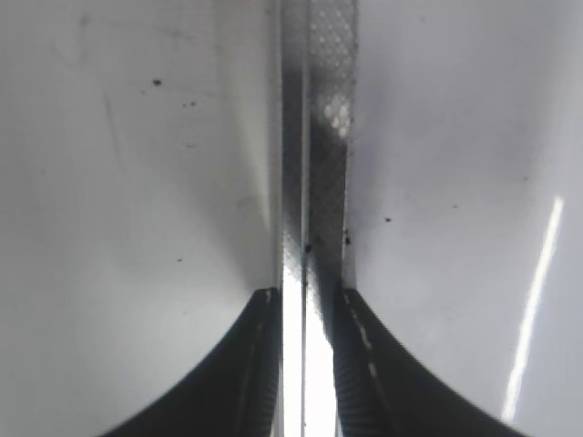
is the camera less than 6 cm away from the point at 81,413 Answer: No.
distance camera the point at 203,40 Answer: 9.9 cm, roughly.
the depth at the point at 15,167? Answer: The camera is 10.7 cm from the point at 15,167.
What depth does the camera see the point at 371,122 at? Answer: I'd say 10.7 cm.
What's the range from the camera to the point at 395,411? Answer: The depth is 6.6 cm.
The point at 204,16 and the point at 266,275: which one is nearer to the camera? Answer: It's the point at 204,16.
